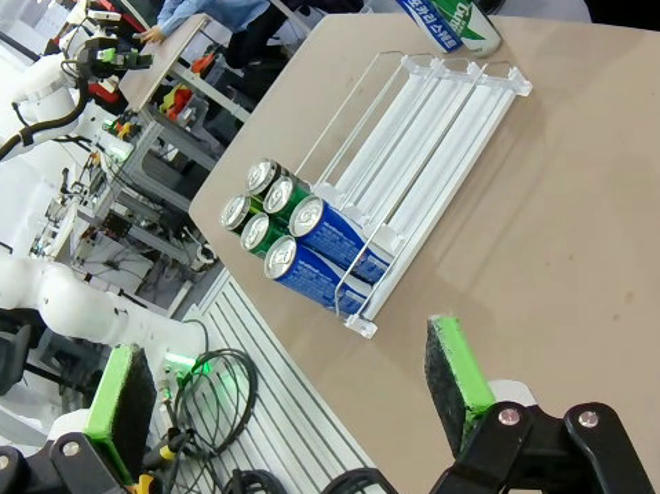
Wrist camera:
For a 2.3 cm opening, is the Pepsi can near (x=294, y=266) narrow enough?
No

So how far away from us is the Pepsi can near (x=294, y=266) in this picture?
53.0 cm

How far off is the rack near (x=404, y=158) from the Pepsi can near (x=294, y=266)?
25.6 cm

